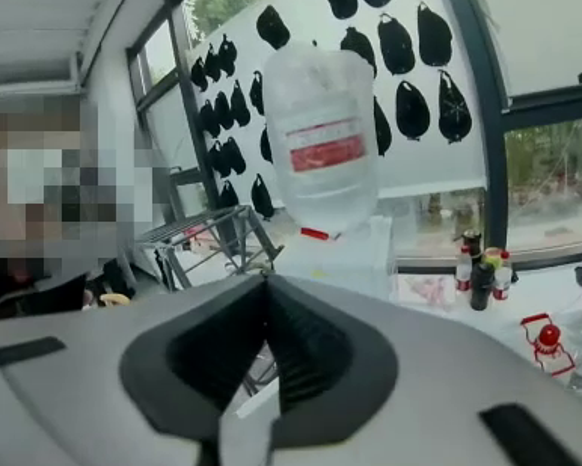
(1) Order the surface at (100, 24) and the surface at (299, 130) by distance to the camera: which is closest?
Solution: surface at (299, 130)
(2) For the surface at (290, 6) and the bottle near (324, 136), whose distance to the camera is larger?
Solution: surface at (290, 6)
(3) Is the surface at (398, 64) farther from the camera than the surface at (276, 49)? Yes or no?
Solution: No
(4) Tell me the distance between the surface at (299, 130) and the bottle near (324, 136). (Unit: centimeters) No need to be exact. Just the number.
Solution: 6
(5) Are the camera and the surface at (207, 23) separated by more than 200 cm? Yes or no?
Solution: No
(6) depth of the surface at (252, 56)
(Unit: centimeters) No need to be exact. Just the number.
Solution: 102
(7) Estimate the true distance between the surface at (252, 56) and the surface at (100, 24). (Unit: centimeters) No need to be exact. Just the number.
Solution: 171
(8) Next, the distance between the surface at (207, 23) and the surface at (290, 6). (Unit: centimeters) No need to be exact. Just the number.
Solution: 70
